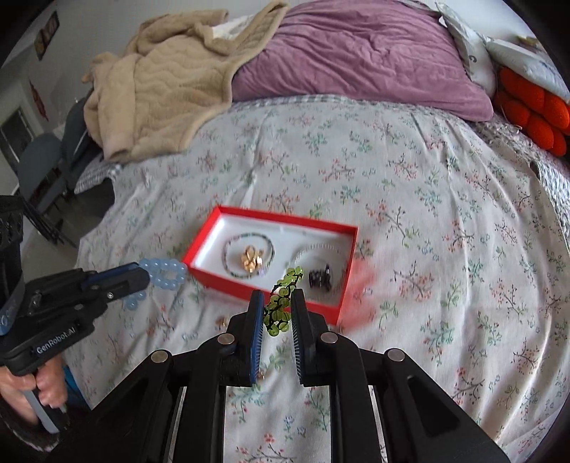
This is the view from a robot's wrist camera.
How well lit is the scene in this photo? The scene is brightly and fairly evenly lit.
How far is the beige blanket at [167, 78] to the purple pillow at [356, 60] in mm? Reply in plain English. The 3D distance between the beige blanket at [167, 78] and the purple pillow at [356, 60] comes to 638mm.
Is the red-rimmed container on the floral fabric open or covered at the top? Open at the top
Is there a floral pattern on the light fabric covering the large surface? Yes, the light fabric has a floral pattern.
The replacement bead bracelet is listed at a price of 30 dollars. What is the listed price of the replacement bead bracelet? 30 dollars
